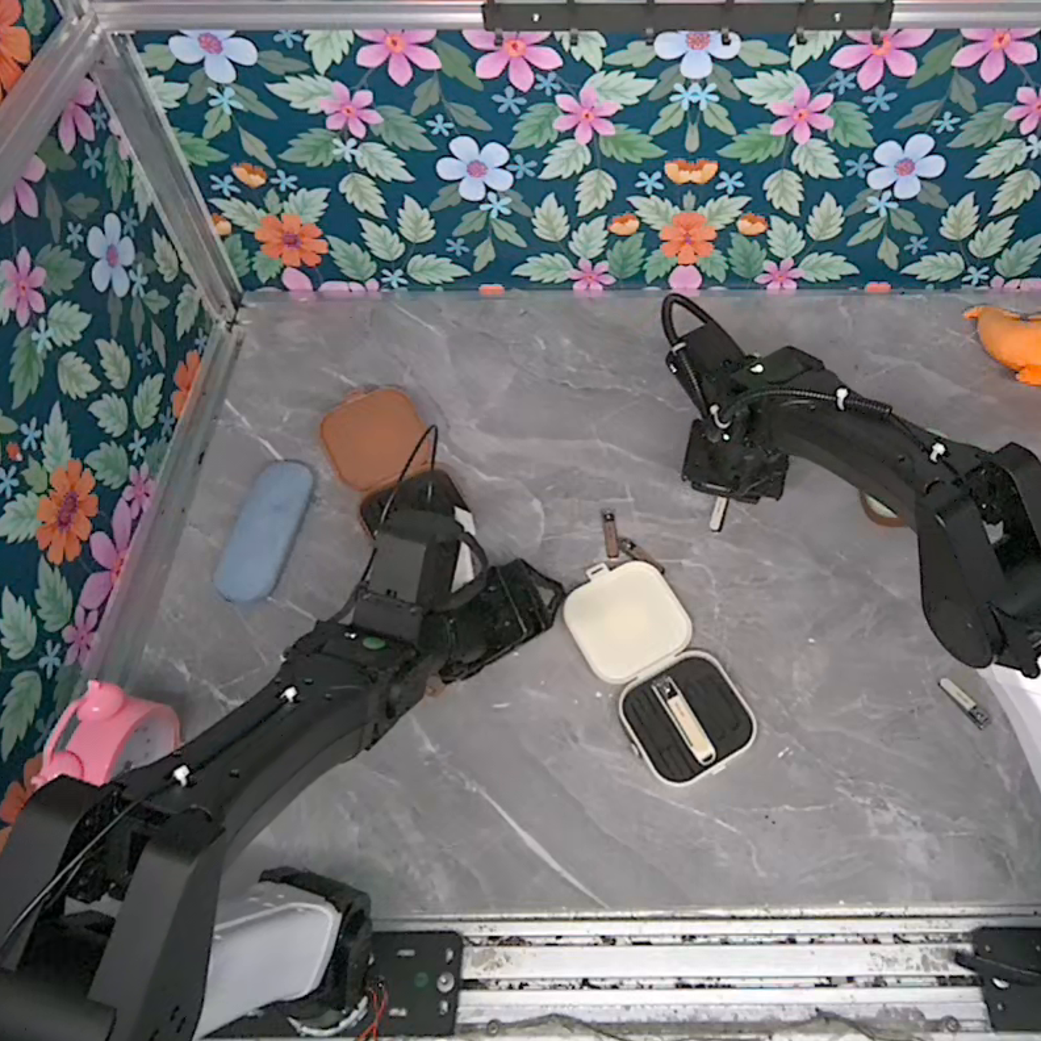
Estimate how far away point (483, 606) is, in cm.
79.3
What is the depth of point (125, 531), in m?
1.06
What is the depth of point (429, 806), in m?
0.85
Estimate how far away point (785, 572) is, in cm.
98.4
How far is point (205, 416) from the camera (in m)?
1.15
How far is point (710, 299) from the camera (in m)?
1.25
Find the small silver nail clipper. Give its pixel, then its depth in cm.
(954, 694), 90.0 cm
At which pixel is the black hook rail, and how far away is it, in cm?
(567, 15), 93.9 cm
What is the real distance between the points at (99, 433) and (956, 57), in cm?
99.0
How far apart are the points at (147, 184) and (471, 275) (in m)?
0.38
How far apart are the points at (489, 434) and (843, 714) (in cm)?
48.3
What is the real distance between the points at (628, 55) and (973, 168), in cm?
42.7
